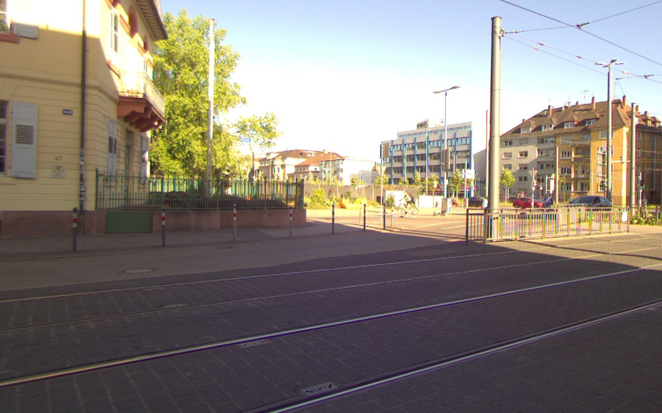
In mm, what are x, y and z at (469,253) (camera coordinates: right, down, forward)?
(3092, 1012, 10220)

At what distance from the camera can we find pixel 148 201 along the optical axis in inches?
747

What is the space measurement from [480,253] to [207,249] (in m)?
6.39

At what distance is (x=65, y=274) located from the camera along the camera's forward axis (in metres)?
8.08

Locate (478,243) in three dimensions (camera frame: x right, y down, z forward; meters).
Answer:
(3.83, 0.93, 11.78)

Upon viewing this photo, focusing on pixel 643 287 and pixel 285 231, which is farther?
pixel 285 231

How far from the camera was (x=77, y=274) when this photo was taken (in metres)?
8.19

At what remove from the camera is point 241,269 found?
8165 mm

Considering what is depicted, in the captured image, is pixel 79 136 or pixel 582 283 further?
pixel 79 136

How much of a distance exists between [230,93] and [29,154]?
50791 mm

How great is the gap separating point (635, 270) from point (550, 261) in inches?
56.7

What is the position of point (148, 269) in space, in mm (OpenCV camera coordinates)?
(-3188, 1067, 8400)

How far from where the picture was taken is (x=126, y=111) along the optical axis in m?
17.8

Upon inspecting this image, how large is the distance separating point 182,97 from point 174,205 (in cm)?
3792

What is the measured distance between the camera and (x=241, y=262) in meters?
9.25

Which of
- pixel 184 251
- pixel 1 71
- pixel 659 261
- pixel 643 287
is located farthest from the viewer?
pixel 1 71

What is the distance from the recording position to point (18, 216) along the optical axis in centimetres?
1355

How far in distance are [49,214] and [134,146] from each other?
23.6 ft

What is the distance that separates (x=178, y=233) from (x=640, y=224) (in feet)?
61.4

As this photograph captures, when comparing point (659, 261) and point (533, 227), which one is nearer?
point (659, 261)

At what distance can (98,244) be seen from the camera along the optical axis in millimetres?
11848

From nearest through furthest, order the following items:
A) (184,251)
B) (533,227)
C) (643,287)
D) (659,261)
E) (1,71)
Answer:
(643,287) < (659,261) < (184,251) < (1,71) < (533,227)

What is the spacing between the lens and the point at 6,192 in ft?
44.0
